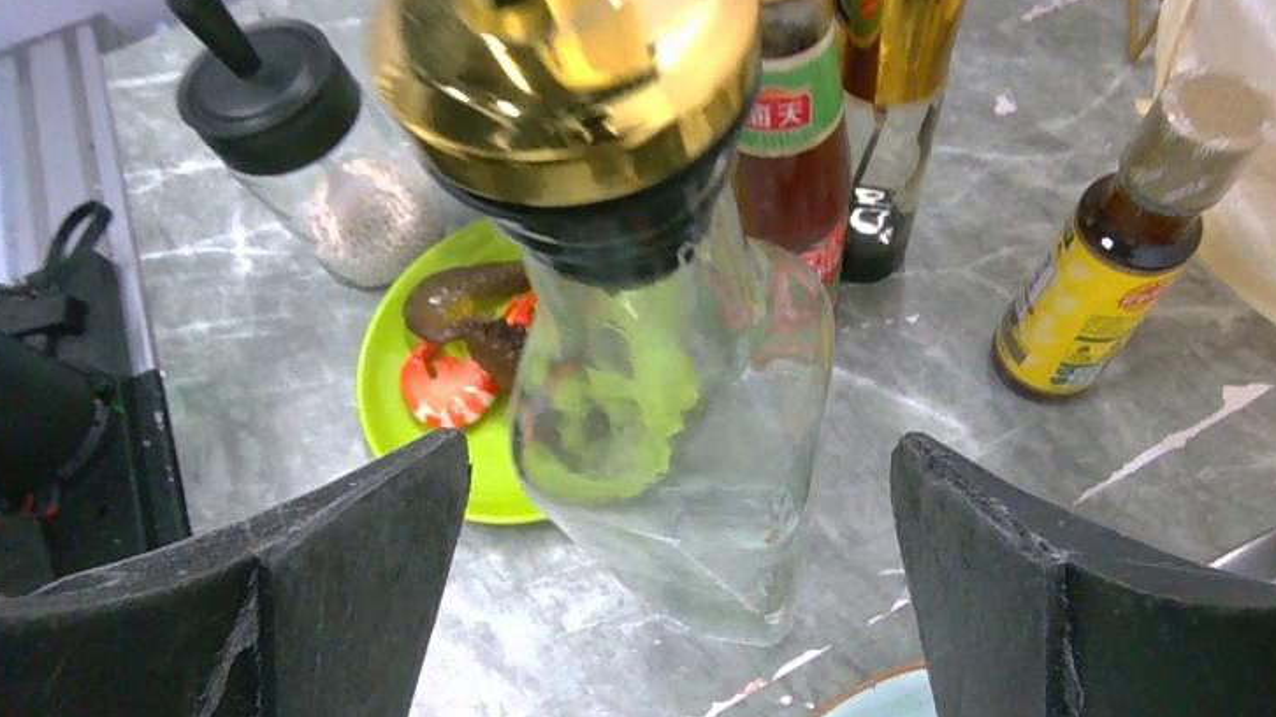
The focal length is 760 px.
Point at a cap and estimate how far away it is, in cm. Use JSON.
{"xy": [1208, 120], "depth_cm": 19.0}
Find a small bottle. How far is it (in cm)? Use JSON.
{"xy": [1131, 234], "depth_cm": 22.5}
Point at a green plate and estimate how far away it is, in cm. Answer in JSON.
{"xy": [500, 505], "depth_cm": 30.8}
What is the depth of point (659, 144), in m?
0.07
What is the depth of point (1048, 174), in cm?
37.0
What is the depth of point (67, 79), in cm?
45.8
